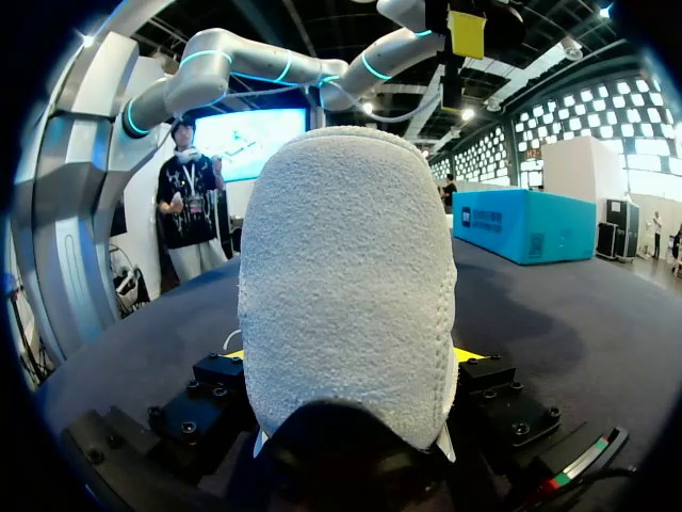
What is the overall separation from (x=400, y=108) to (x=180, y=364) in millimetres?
6817

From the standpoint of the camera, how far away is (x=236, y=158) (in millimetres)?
1573

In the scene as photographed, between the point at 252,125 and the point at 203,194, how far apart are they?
0.828 meters

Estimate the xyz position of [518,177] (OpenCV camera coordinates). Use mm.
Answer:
(4578, -2382, 4780)

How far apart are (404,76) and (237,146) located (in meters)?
4.415

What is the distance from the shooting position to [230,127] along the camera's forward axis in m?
1.470

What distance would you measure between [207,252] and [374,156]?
5.271ft

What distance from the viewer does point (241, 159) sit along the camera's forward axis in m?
1.595

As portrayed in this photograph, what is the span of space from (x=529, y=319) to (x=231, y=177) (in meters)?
2.041

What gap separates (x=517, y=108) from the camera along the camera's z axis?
371.0cm

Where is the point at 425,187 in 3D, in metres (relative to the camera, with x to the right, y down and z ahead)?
(0.019, -0.021, 0.058)

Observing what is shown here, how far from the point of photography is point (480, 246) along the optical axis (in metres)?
0.501

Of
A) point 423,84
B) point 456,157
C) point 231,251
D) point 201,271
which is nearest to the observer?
point 201,271

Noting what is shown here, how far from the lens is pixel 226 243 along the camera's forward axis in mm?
2554

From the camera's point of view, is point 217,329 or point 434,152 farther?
point 434,152

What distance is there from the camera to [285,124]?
1643 mm

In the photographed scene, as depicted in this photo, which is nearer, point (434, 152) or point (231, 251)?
point (231, 251)

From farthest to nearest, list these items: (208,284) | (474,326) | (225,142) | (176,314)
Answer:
(225,142)
(208,284)
(176,314)
(474,326)

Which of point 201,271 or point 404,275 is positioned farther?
point 201,271

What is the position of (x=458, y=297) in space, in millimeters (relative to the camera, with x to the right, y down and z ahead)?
(123, 42, 247)

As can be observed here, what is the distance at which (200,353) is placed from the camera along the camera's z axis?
149 millimetres

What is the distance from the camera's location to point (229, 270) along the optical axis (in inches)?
16.39

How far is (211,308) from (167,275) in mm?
2777
